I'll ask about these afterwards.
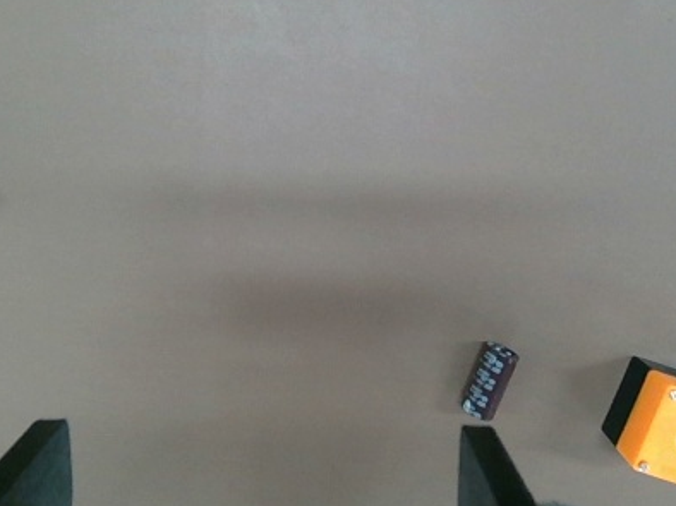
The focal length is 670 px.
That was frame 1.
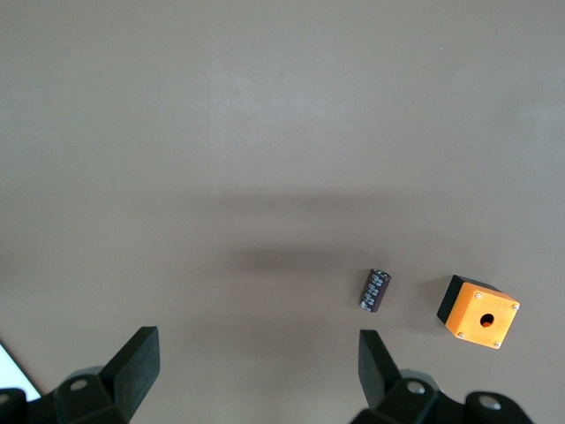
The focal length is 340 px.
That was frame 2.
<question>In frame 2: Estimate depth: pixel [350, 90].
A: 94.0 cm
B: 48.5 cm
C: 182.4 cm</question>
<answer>B</answer>
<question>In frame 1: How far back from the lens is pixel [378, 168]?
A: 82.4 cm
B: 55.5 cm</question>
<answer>B</answer>
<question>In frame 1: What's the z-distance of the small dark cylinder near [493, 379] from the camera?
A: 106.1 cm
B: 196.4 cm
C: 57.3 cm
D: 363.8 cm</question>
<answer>C</answer>
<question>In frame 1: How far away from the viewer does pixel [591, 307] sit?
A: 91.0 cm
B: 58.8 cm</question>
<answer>B</answer>
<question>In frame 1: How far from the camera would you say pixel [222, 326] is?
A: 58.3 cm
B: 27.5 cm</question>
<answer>A</answer>
